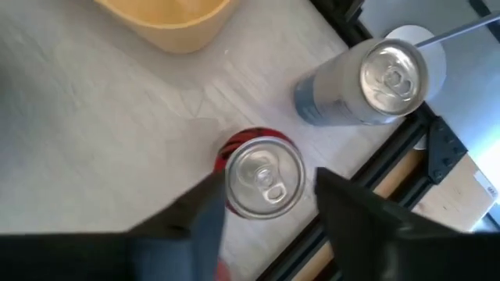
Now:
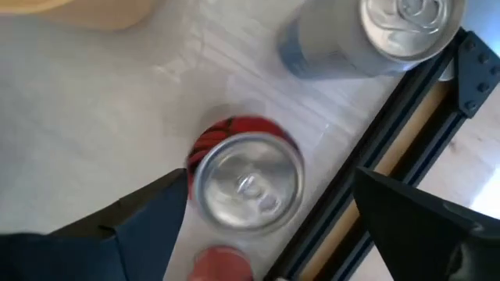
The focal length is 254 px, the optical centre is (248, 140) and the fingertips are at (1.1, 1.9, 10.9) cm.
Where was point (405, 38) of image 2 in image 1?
[388, 100]
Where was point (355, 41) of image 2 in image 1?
[354, 93]
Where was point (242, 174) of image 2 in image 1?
[261, 167]
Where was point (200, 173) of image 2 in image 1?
[231, 160]
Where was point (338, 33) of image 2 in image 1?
[343, 85]
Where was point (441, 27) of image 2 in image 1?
[412, 98]
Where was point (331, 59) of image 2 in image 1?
[335, 105]
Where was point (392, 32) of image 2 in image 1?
[379, 93]
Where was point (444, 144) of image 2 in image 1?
[414, 203]
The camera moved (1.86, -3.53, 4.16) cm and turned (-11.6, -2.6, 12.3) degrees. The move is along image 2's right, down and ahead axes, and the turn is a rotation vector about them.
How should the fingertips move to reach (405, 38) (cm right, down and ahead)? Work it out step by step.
Same point in image 1: (388, 100)
Lens distortion: small
Corrected for the turn = (388, 100) rotated by (11.6, 2.6, -12.3) degrees = (395, 9)
Shift in y = 9 - 38 = -29 px
Pixels from centre = 9 - 140 = -131 px
Depth = (focal length * move down - pixels from centre * move ahead) / shift = (254 * (-3.53) - (-131) * 4.16) / (-29) = (-896.62 - (-544.96)) / (-29) = -351.66 / (-29) = 12.1 cm
Right of the camera = (x - centre x) * depth / focal length = (405 - 248) * 12.1 / 254 = 7.5 cm
Down from the camera = (y - centre y) * depth / focal length = (38 - 140) * 12.1 / 254 = -4.9 cm
From the fingertips = (right, down, depth) - fingertips = (7.5, -4.9, 12.1) - (1.1, 1.9, 10.9) = (6.4, -6.8, 1.2) cm
Between the fingers? no
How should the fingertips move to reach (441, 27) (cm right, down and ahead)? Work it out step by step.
Same point in image 1: (412, 98)
Lens distortion: small
Corrected for the turn = (412, 98) rotated by (11.6, 2.6, -12.3) degrees = (422, 1)
Shift in y = 1 - 27 = -26 px
Pixels from centre = 1 - 140 = -139 px
Depth = (focal length * move down - pixels from centre * move ahead) / shift = (254 * (-3.53) - (-139) * 4.16) / (-26) = (-896.62 - (-578.24)) / (-26) = -318.38 / (-26) = 12.2 cm
Right of the camera: about 9.4 cm
Down from the camera: about -5.5 cm
From the fingertips = (right, down, depth) - fingertips = (9.4, -5.5, 12.2) - (1.1, 1.9, 10.9) = (8.3, -7.4, 1.3) cm
Between the fingers? no
